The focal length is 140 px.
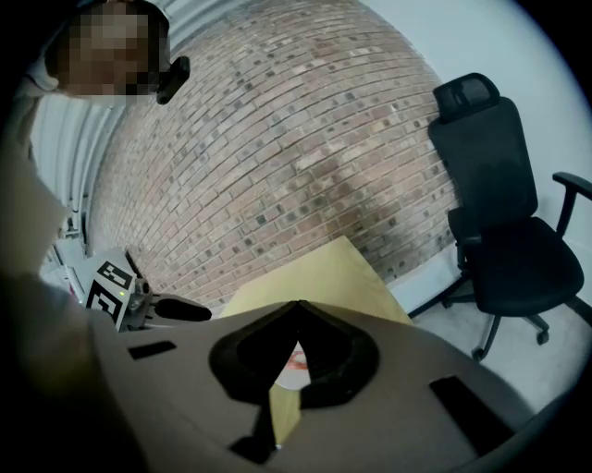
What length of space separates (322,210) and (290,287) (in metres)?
0.344

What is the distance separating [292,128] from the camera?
20.25 inches

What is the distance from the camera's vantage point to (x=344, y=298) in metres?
0.277

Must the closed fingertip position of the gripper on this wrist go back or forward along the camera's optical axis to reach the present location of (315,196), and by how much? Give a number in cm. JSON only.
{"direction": "forward", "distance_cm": 47.8}

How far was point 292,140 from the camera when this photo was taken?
1.733ft

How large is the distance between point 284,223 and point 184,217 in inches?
22.62

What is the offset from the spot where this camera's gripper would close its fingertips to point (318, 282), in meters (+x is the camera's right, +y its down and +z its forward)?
(0.066, 0.098, 0.283)

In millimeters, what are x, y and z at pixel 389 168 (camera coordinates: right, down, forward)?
(406, -275, 525)

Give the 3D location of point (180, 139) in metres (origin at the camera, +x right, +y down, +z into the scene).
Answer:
(-0.633, -0.493, 0.536)

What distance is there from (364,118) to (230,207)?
733mm

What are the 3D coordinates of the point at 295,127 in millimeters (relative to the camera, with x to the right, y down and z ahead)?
(-12, -437, 511)

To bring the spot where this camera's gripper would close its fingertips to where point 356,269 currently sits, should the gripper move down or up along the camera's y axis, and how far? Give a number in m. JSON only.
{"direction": "down", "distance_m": 0.050}

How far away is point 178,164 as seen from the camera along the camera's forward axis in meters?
0.576

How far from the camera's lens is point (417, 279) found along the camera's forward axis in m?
0.621

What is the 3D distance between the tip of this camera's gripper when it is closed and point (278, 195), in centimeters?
53.5

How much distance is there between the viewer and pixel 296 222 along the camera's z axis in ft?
2.031

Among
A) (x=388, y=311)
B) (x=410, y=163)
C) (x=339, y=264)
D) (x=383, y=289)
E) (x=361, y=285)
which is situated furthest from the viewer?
(x=410, y=163)

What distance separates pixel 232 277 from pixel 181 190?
560 mm

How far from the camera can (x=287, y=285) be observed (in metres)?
0.469

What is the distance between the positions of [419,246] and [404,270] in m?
0.152

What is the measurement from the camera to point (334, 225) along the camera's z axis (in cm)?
61.0

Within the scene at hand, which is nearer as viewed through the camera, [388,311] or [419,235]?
[388,311]

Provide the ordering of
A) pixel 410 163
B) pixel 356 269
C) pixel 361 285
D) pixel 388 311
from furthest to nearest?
1. pixel 410 163
2. pixel 356 269
3. pixel 361 285
4. pixel 388 311

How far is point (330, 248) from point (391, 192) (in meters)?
0.380

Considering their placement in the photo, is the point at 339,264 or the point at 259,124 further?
the point at 259,124

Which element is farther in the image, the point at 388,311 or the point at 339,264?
the point at 339,264

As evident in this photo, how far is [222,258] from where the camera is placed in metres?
0.697
